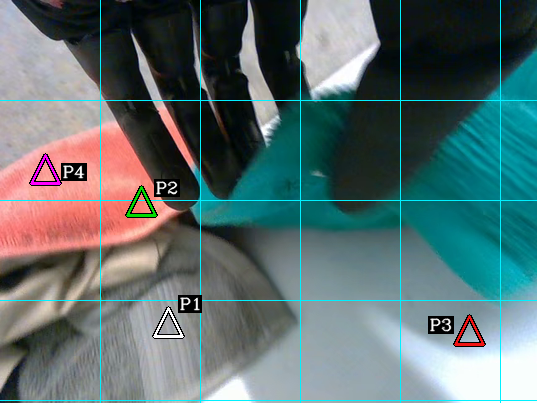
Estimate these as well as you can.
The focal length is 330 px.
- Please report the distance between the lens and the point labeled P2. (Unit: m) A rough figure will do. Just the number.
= 0.25
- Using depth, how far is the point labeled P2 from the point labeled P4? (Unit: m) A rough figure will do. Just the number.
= 0.07
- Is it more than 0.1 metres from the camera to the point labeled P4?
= Yes.
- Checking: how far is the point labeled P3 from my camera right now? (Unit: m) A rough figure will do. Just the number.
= 0.15
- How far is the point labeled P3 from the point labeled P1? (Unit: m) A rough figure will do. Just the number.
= 0.18
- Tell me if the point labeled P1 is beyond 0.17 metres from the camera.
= Yes.
